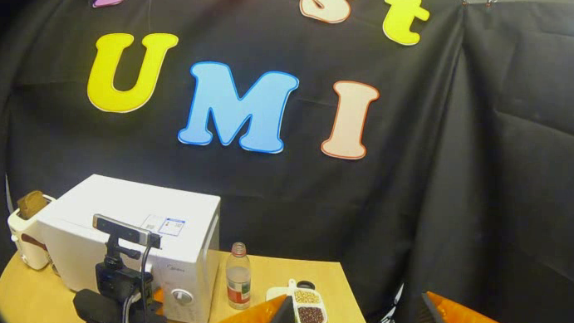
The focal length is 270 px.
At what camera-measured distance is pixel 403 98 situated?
828mm

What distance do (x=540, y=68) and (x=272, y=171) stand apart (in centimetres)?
91.4

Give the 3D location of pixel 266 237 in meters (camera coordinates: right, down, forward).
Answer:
(-0.076, 0.276, 0.831)

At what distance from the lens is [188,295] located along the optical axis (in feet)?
1.438

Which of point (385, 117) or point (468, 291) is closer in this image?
point (468, 291)

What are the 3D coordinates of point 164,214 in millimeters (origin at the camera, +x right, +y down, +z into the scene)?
(-275, 118, 526)

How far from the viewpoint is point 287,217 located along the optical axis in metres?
0.830

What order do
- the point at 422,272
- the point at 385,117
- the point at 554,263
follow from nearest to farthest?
the point at 554,263
the point at 422,272
the point at 385,117

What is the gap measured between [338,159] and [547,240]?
2.208 ft

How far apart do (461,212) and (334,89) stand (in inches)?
23.19

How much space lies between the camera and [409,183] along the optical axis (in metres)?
0.814

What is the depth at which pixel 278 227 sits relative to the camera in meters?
0.831

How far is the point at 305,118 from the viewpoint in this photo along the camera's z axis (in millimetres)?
809

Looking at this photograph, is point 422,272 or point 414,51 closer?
point 422,272

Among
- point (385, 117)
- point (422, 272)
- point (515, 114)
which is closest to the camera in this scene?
point (515, 114)

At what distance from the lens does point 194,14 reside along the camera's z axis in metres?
0.717

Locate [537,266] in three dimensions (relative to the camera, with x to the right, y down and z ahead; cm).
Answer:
(59.8, 28.8, 38.0)

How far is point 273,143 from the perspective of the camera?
804 millimetres

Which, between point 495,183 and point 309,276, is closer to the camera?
point 495,183

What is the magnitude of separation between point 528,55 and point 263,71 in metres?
0.849

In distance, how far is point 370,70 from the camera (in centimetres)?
82.2

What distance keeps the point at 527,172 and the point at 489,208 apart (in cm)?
17.1

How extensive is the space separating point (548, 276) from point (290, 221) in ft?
2.577
